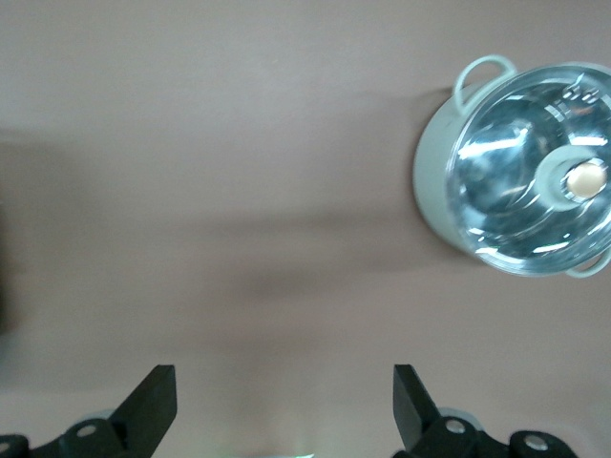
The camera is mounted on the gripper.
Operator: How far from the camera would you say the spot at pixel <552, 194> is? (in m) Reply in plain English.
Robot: The distance between the lens and the spot at pixel <552, 194> is 0.38 m.
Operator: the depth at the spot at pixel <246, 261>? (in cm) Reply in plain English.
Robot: From where the picture was taken, the spot at pixel <246, 261> is about 57 cm away.
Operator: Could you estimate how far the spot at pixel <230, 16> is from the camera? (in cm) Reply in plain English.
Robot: The spot at pixel <230, 16> lies at roughly 48 cm from the camera.
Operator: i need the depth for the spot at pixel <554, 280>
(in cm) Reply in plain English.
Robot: From the lens, the spot at pixel <554, 280> is about 60 cm away.
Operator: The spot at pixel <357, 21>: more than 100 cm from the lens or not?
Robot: No
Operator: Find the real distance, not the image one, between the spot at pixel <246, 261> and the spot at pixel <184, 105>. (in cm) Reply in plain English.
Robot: Between the spot at pixel <246, 261> and the spot at pixel <184, 105>, the distance is 24 cm.
